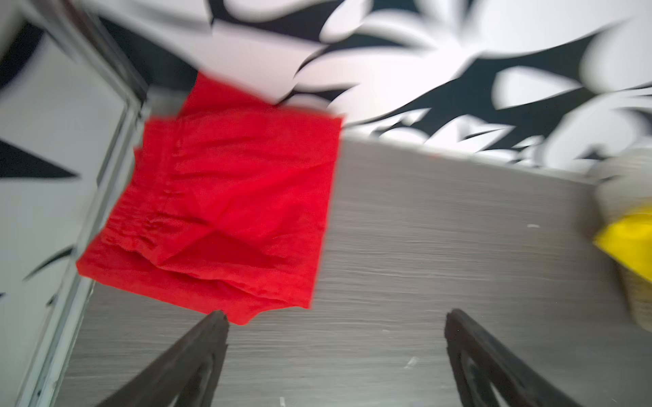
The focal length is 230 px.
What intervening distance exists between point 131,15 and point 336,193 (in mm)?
344

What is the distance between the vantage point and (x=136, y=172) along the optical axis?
0.283m

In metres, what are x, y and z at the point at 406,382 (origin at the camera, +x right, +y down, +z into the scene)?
(0.107, 0.253, 0.331)

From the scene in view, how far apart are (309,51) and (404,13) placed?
0.126 metres

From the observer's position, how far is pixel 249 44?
30.8 cm

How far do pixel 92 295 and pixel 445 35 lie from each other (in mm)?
527

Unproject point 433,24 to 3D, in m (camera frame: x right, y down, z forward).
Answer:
(0.119, -0.191, 0.271)

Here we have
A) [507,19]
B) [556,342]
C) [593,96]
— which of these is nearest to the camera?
[507,19]

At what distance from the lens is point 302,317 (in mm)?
324

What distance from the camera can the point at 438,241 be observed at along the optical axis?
405 millimetres

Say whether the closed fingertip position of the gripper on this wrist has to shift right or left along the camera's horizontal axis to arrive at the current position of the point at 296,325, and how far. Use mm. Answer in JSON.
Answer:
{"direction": "left", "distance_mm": 49}

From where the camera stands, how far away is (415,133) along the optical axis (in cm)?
45.3

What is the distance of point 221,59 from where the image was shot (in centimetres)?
33.1

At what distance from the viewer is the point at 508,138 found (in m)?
0.451

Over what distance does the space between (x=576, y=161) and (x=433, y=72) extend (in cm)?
45.4

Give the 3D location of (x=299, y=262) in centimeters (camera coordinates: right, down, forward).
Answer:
(-4.5, 8.3, 30.7)

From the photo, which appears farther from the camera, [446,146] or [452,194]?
[446,146]

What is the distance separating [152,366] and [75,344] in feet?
1.110

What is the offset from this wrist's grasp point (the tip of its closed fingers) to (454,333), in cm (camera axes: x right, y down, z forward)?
(4.9, -0.1, -0.5)

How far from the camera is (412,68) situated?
325 millimetres

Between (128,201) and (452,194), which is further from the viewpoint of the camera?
(452,194)

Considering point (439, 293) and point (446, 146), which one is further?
point (446, 146)

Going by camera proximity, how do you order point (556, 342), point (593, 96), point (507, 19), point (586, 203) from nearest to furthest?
1. point (507, 19)
2. point (593, 96)
3. point (556, 342)
4. point (586, 203)

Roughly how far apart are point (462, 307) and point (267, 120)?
16.66 inches

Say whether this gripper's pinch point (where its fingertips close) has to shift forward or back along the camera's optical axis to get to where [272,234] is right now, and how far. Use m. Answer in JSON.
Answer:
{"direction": "forward", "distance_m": 0.220}

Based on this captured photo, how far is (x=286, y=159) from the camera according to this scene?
0.335 metres

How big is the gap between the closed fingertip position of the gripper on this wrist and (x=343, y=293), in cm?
26.6
